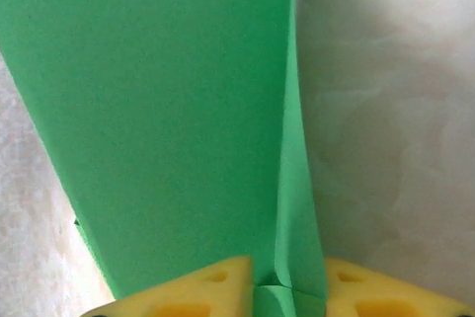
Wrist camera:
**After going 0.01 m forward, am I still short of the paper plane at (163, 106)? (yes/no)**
Yes

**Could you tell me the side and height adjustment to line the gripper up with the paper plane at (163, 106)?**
Left 0.030 m and up 0.036 m

